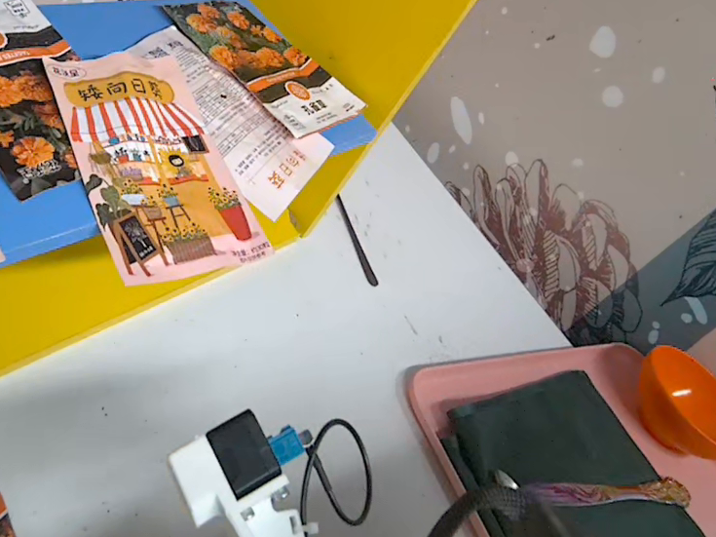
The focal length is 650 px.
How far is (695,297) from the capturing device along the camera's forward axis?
841mm

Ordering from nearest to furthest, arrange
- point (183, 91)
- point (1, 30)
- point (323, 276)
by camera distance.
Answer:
point (1, 30)
point (183, 91)
point (323, 276)

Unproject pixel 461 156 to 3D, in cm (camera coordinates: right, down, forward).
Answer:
(13.8, -15.4, 99.5)

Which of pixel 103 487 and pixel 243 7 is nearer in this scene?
pixel 103 487

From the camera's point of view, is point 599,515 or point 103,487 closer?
point 103,487

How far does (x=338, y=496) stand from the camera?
537 mm

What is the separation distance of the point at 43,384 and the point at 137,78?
21.4cm

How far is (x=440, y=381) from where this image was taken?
67.4 cm

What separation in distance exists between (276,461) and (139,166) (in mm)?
189

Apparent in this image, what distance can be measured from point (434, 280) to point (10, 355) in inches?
18.77

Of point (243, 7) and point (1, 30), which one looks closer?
point (1, 30)

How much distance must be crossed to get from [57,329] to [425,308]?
39.8 cm

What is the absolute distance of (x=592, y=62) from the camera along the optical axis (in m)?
0.858

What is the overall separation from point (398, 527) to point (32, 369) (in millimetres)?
297

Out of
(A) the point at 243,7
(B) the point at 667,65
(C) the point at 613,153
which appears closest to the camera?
(A) the point at 243,7

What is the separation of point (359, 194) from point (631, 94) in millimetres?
325

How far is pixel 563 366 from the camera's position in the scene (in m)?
0.797

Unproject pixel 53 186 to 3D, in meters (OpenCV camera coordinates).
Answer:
(-0.177, -0.043, 0.355)

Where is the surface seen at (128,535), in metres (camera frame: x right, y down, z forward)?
(-0.147, 0.157, 0.421)

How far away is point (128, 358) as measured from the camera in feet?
1.617

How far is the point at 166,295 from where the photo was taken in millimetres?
542

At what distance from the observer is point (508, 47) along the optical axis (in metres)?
0.920

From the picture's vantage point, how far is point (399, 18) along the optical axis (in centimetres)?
56.6
